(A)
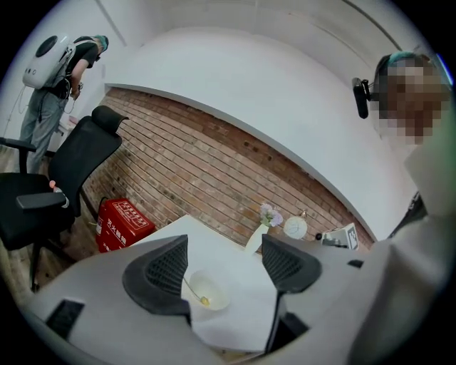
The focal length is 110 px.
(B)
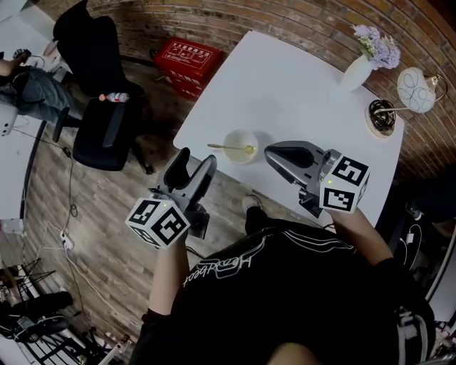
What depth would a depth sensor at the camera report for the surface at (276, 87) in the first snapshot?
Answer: 63.3 cm
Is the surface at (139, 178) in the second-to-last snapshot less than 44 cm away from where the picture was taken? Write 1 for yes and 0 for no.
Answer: 0
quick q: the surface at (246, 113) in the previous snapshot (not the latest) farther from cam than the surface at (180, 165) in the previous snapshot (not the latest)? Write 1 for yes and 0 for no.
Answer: 0
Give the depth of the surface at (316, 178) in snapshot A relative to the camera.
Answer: 66.2 cm
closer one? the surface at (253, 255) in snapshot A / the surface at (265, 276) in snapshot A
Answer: the surface at (265, 276) in snapshot A
